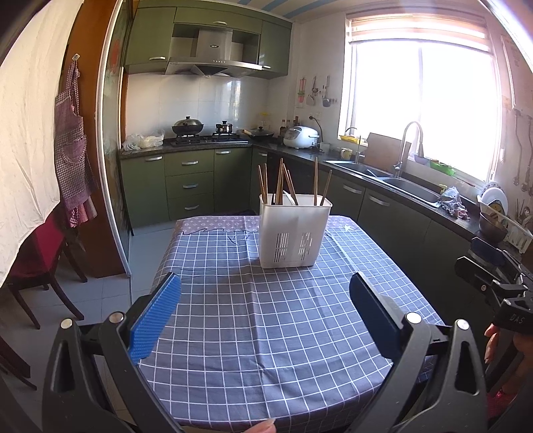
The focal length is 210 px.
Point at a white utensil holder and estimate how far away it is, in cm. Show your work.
Pixel: (291, 232)
Edges: (259, 231), (324, 231)
Size in the image = 324 - 259 = 65 px
Actual size: about 13.8 cm
Depth = focal length * actual size / size in the image = 210 * 13.8 / 65 = 44.6 cm
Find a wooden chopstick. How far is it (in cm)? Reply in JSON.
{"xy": [293, 196], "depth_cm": 43.0}
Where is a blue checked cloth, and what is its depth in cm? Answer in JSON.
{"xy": [254, 343], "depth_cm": 28.2}
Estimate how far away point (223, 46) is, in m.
1.512
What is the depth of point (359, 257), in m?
0.510
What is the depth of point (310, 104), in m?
1.870
